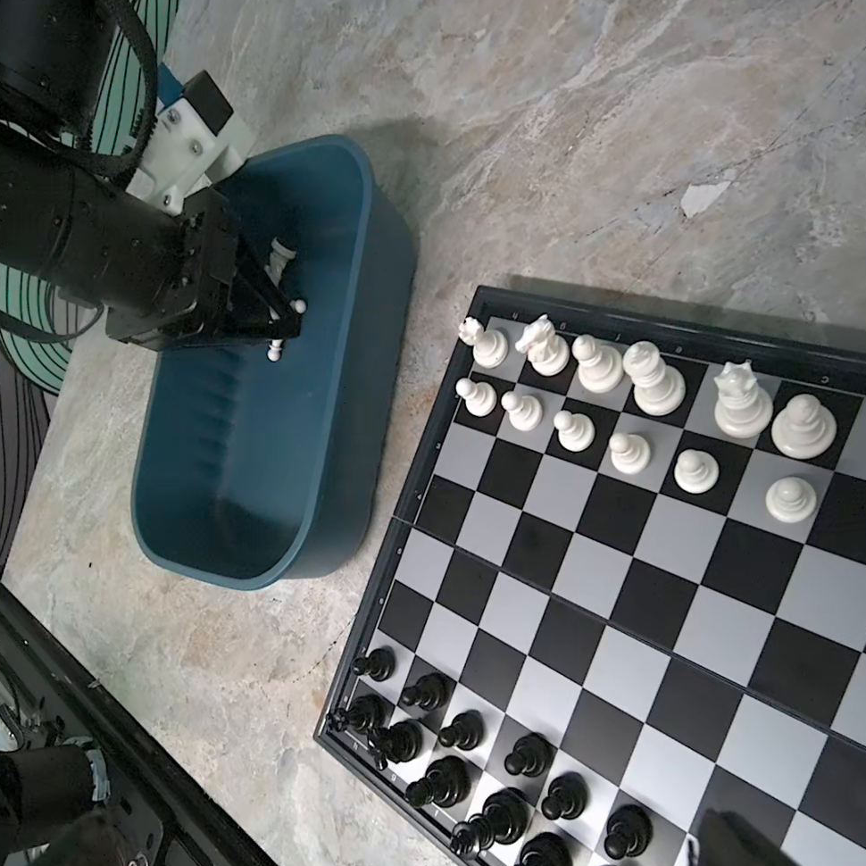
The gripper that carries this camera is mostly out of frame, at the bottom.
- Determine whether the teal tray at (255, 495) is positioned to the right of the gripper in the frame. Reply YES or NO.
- NO
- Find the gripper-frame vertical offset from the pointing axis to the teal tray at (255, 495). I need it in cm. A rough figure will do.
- Move 10 centimetres down.
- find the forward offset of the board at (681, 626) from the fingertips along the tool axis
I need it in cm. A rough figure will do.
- 13 centimetres or so.
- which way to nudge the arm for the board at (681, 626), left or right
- I'd say right.
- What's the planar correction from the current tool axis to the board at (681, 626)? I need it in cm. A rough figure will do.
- It's 11 centimetres right and 6 centimetres down in the gripper's frame.
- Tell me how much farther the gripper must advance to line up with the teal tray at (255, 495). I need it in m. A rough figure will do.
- Something like 0.32 metres.
